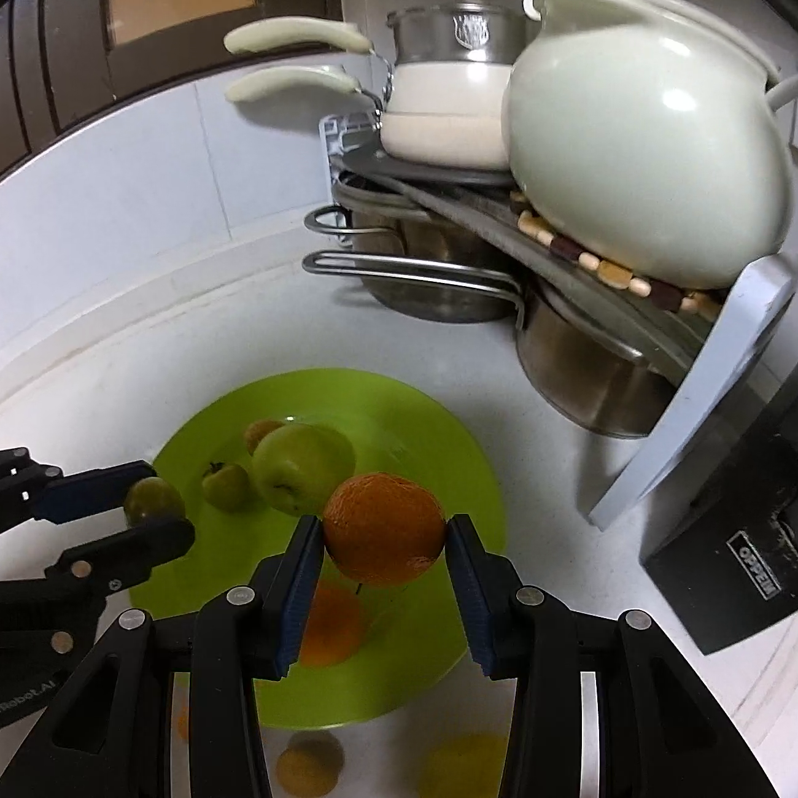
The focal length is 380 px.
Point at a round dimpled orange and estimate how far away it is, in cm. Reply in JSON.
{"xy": [383, 528], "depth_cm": 10.7}
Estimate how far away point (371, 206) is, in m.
0.250
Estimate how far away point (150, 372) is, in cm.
31.0
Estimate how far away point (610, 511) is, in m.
0.164
